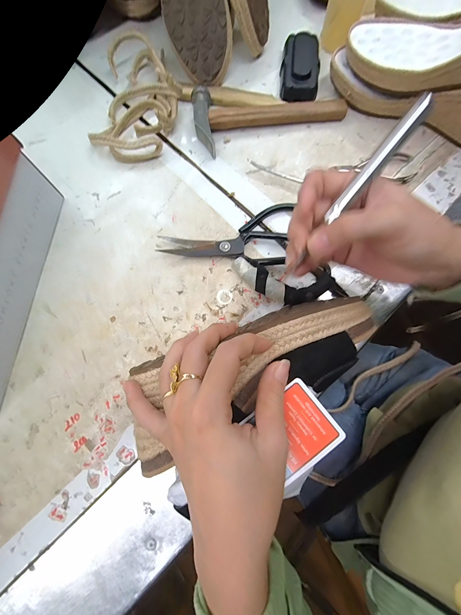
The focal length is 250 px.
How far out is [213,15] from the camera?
31.4 centimetres

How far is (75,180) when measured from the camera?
0.32 m

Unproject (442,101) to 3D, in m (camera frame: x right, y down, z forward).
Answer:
(0.252, -0.245, 0.301)

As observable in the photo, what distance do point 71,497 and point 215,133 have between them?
0.44 metres

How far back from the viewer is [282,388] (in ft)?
0.58

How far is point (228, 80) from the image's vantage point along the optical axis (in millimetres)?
373

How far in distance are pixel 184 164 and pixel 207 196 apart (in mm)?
61

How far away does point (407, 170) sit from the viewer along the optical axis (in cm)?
31.7

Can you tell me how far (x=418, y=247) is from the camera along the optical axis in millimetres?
163

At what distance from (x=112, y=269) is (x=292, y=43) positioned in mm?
397

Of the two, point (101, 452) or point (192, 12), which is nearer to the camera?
point (101, 452)

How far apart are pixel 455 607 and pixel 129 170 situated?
1.520ft

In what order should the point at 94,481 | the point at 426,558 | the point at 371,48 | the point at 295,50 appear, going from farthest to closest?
1. the point at 295,50
2. the point at 371,48
3. the point at 94,481
4. the point at 426,558

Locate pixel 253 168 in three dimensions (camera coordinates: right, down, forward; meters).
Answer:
(0.029, -0.178, 0.324)

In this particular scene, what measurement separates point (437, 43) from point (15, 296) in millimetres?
532

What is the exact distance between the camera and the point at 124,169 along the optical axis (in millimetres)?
330

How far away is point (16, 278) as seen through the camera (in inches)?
9.98

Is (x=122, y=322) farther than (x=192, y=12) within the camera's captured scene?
No

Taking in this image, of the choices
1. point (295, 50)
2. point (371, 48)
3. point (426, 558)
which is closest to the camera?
point (426, 558)

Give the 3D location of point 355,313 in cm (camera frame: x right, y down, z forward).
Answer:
(10.5, 0.5, 21.3)

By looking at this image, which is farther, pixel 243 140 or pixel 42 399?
pixel 243 140

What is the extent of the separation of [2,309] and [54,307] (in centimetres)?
4.4

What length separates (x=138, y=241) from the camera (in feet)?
0.98
